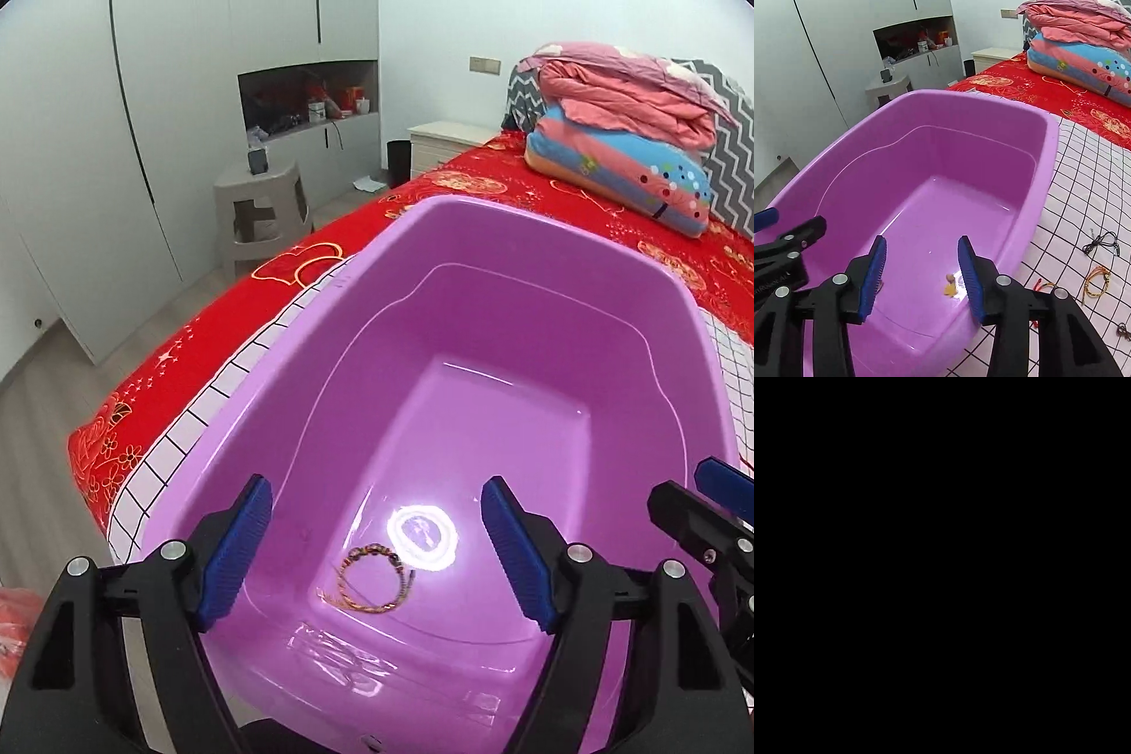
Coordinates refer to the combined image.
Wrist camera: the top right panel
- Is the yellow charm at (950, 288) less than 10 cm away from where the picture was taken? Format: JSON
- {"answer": false}
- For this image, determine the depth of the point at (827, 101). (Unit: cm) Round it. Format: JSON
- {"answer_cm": 120}
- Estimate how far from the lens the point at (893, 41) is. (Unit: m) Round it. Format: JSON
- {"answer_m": 1.53}
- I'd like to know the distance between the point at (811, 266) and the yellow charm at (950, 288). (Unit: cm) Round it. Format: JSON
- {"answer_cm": 21}
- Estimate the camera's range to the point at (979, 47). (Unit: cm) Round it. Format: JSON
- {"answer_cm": 175}
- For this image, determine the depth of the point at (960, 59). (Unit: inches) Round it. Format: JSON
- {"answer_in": 78}
